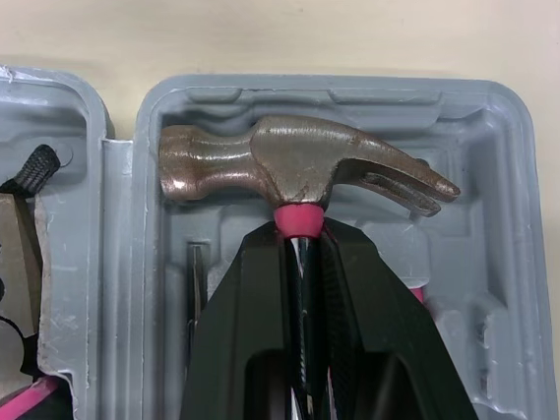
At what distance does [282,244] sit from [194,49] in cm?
8.2

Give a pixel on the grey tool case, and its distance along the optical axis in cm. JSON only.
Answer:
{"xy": [349, 94], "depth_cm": 11.0}

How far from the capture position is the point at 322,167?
9.6 cm

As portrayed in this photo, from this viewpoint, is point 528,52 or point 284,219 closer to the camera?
point 284,219

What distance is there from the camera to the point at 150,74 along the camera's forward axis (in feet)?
0.429

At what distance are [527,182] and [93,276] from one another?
0.129 m

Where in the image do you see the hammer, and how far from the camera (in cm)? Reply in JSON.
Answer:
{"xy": [291, 165], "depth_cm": 9.6}

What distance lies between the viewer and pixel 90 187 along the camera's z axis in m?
0.105

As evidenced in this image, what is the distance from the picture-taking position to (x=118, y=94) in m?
0.130

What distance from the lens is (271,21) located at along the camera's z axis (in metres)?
0.132

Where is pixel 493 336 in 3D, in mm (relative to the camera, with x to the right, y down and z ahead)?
(60, 36, 110)

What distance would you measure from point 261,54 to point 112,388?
0.111 metres

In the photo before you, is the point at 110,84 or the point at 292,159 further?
the point at 110,84

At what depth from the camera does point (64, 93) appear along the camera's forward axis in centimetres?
11.4

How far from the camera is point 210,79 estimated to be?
10.7 cm

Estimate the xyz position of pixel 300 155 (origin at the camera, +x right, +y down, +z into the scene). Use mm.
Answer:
(5, -13, 96)

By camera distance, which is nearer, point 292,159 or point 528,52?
point 292,159

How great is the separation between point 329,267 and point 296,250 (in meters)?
0.012

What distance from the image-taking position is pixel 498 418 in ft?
0.354
